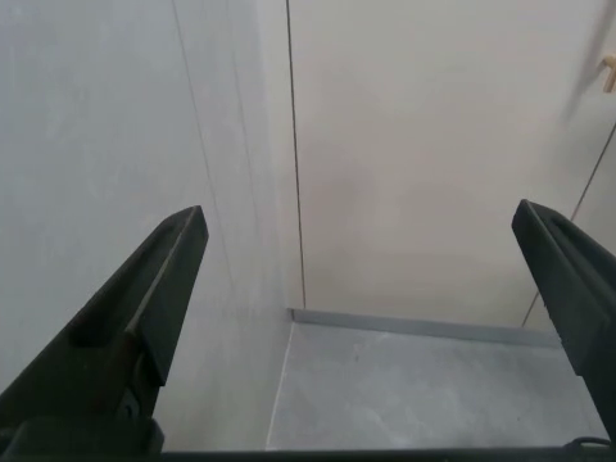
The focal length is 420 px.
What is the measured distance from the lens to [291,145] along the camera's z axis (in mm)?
557

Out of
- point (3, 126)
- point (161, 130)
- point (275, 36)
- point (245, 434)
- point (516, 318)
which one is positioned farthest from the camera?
point (516, 318)

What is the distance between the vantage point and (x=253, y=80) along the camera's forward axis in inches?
18.38

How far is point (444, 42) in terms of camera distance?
0.449 meters

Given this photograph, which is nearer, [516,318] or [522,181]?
[522,181]

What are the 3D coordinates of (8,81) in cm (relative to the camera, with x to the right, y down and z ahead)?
(-12.4, -6.2, 17.9)

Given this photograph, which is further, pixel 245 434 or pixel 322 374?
pixel 322 374

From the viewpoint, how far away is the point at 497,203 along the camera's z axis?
1.897ft

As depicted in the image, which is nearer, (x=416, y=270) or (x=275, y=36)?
(x=275, y=36)

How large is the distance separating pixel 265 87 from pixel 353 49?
0.115 meters

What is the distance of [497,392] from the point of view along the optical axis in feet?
2.497

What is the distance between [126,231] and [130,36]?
119 mm

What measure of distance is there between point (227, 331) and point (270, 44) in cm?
33.1

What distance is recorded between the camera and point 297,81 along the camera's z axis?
498 mm

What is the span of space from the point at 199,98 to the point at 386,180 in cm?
30.5

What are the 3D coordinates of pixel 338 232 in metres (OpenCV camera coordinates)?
(0.048, 0.003, 0.649)

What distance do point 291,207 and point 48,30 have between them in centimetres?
44.7

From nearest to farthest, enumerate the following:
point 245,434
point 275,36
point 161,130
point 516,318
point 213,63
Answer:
1. point 161,130
2. point 213,63
3. point 275,36
4. point 245,434
5. point 516,318

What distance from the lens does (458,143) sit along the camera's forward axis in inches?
20.75

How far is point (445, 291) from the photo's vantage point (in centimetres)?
70.3

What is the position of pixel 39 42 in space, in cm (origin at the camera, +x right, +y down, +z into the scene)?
(-12.0, -8.4, 19.1)

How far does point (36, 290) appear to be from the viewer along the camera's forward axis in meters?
0.206

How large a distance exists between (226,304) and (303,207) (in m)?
0.211
